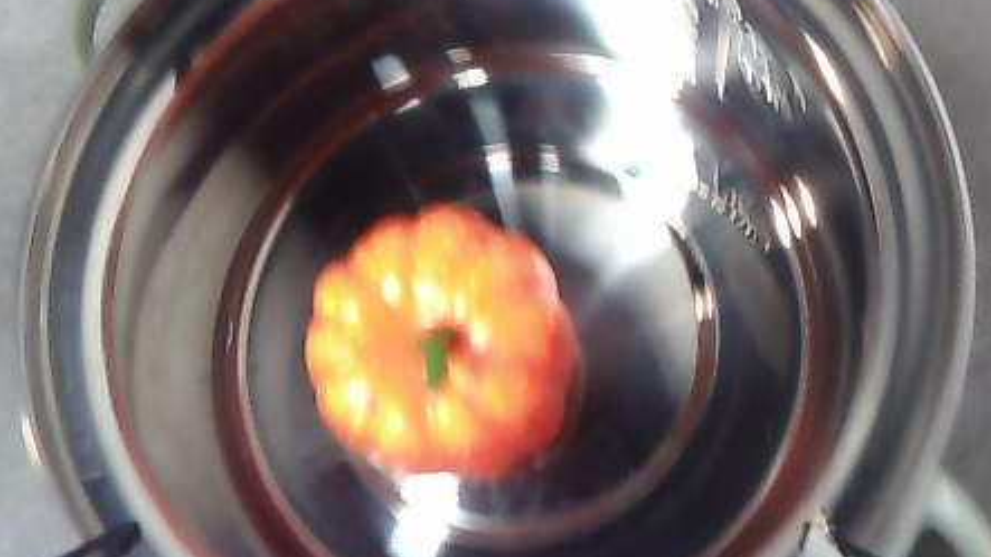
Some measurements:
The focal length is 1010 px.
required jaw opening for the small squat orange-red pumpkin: 8 centimeters
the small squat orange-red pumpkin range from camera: 27 centimeters
